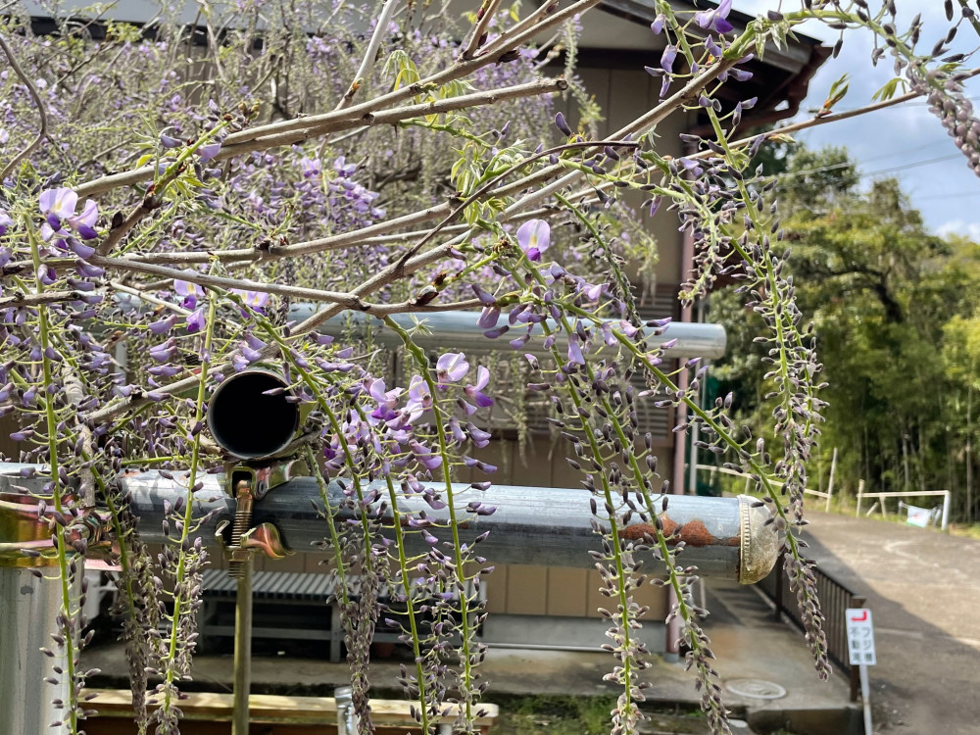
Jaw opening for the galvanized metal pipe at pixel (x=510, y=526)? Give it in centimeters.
4.4 centimeters
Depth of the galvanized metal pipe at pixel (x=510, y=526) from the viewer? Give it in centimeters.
82.6 centimeters
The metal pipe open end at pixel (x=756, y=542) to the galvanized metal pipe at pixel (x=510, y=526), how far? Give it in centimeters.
14.6 centimeters
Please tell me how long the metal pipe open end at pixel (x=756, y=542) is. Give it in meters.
0.049 meters
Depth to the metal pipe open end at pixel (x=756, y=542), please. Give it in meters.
0.814 meters
